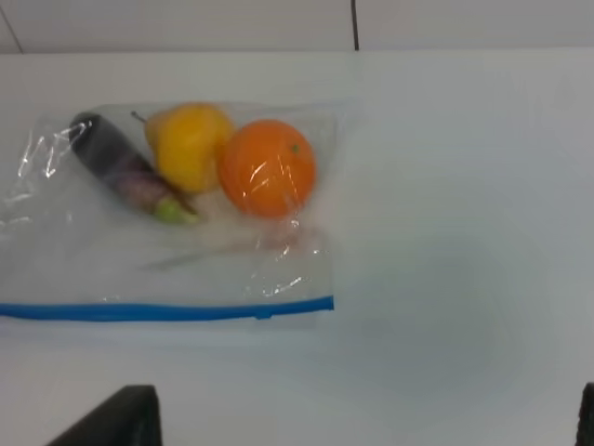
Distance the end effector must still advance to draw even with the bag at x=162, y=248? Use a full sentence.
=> To be level with the bag at x=162, y=248, the gripper must still advance 0.389 m.
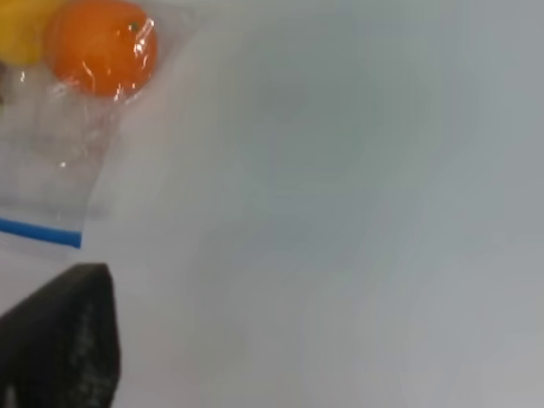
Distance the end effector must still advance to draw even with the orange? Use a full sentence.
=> To be level with the orange, the gripper must still advance 0.389 m.
